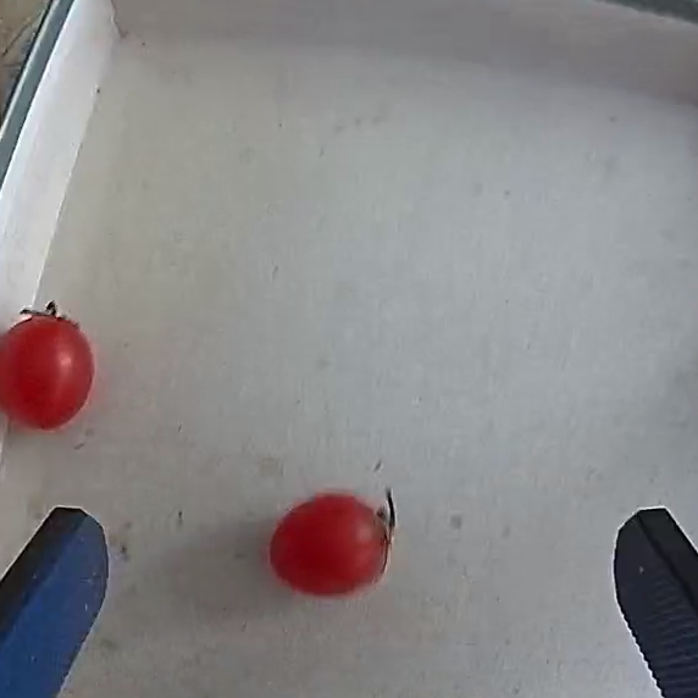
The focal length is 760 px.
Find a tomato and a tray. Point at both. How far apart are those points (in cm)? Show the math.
Tomato: at (327, 543), depth: about 12.7 cm
Tray: at (477, 6), depth: about 16.7 cm
Offset in the image plane: about 11.8 cm
Depth offset = 16.7 - 12.7 = 4.0 cm
Total distance = sqrt(offset in the image plane^2 + depth offset^2) = sqrt(11.8^2 + 4.0^2) = 12.5 cm
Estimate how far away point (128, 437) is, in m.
0.148
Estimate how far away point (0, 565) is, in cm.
13.7
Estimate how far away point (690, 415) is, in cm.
15.5
